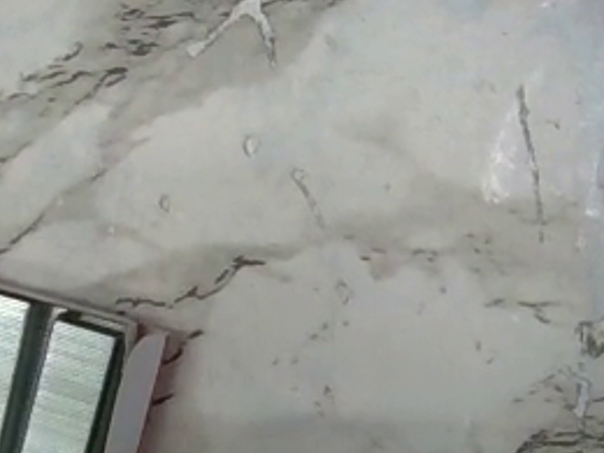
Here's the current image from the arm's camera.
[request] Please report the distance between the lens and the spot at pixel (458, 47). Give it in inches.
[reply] 7.3 inches
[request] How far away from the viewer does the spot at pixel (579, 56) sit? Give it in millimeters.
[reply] 183 millimeters
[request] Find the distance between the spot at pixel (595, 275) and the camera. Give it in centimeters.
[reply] 18.3 centimeters
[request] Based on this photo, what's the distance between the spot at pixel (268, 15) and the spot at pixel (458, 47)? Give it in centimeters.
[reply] 3.3 centimeters
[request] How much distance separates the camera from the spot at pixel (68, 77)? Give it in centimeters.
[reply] 18.7 centimeters
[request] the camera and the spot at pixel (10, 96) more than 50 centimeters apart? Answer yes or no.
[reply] No
